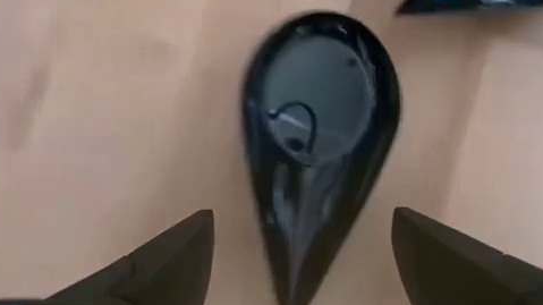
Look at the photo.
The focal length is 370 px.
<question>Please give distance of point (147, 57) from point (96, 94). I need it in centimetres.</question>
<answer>~2 centimetres.</answer>
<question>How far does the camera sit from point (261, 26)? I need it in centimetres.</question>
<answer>~13 centimetres.</answer>
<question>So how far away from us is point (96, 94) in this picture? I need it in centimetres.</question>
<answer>~12 centimetres.</answer>
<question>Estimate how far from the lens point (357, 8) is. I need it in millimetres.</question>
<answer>~127 millimetres.</answer>
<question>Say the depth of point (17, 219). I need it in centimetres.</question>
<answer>~12 centimetres.</answer>
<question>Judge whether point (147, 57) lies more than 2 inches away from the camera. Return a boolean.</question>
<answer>True</answer>
